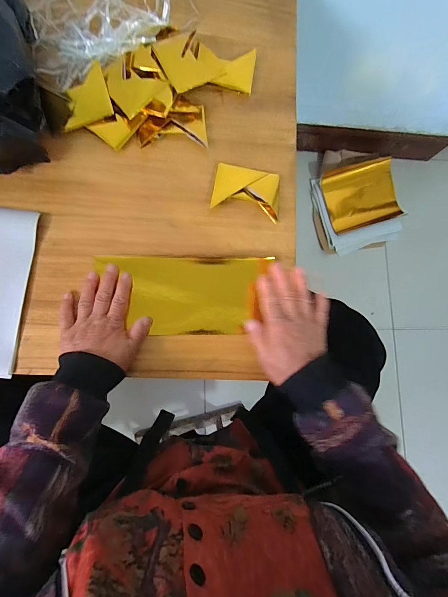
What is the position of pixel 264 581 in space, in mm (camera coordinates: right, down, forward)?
(27, 188, 194)

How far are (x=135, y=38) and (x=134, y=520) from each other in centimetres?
59.1

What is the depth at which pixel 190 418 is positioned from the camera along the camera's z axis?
0.799 meters

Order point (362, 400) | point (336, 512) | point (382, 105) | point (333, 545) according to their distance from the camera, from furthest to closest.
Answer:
point (382, 105)
point (362, 400)
point (336, 512)
point (333, 545)

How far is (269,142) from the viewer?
1.510 ft

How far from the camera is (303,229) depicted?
970 millimetres

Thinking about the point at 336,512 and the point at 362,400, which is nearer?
the point at 336,512

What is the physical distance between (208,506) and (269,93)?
559 millimetres

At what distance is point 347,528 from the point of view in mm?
228

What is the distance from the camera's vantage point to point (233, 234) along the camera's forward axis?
1.404ft

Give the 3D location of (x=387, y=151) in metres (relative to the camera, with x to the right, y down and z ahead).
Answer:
(0.516, -0.467, 0.949)

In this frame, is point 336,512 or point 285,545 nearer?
point 285,545

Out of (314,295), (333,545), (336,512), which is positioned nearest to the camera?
(333,545)

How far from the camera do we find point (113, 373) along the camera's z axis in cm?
35.4

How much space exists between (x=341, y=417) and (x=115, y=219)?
374mm

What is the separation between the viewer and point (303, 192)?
0.957 metres

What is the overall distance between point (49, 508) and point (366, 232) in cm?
99.0

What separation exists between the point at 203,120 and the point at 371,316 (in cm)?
75.6

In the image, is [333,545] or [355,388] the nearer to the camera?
[333,545]

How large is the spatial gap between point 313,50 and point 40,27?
65.6cm

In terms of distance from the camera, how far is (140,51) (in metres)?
0.429

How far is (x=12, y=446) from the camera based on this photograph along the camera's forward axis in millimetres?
279

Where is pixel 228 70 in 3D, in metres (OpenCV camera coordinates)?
(0.006, -0.347, 0.453)
